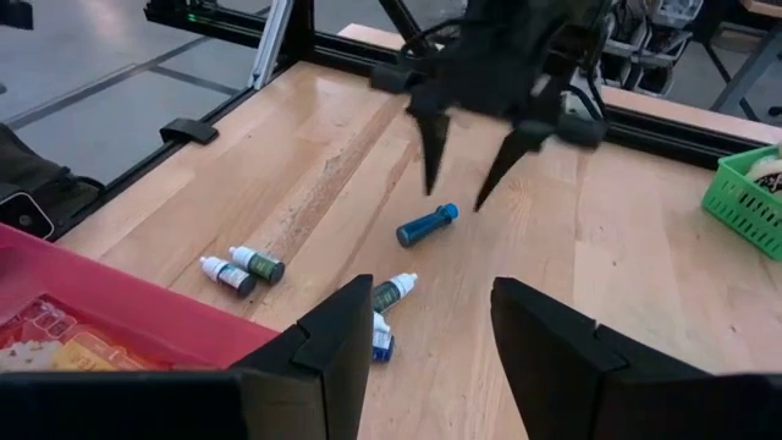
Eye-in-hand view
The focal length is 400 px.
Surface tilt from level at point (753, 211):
82°
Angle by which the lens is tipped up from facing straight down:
45°
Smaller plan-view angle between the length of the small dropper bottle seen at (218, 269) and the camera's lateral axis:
25°
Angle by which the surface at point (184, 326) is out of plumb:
16°
